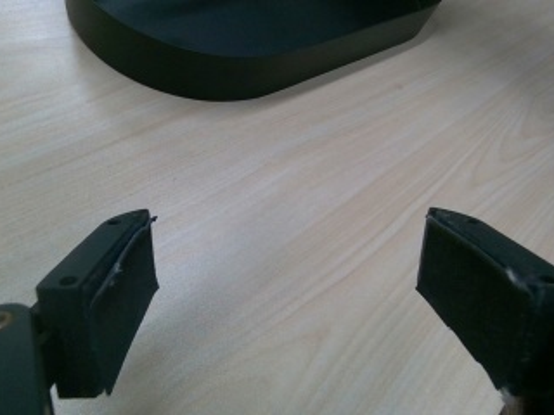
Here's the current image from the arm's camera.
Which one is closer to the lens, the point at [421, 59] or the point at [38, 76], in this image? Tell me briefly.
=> That would be the point at [38, 76].
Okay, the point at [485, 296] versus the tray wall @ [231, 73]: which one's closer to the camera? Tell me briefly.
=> Going with the point at [485, 296].
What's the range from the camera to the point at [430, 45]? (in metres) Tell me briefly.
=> The depth is 0.306 metres.
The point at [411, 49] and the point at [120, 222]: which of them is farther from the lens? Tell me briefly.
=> I'd go with the point at [411, 49].
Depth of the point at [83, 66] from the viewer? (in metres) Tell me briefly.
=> It's about 0.183 metres away.
